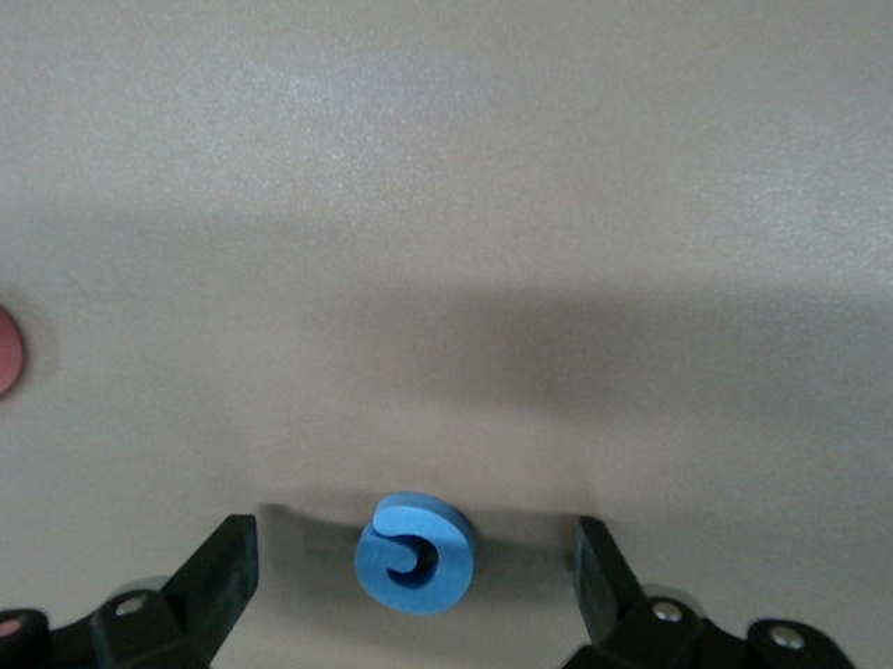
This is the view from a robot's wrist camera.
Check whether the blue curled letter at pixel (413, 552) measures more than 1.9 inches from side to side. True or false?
False.

